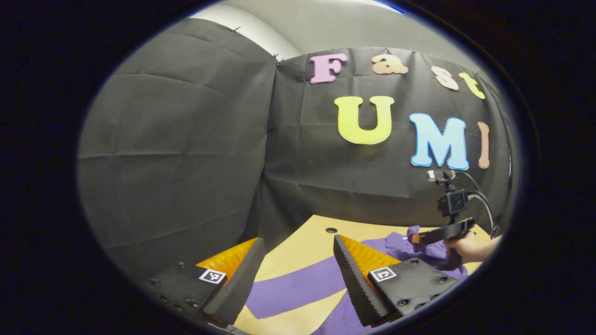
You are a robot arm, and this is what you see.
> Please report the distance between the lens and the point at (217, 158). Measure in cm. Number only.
73.0
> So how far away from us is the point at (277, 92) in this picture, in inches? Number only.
43.0
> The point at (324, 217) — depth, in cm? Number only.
81.0
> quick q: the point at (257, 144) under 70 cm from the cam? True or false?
false
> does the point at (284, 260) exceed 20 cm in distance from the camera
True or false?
true
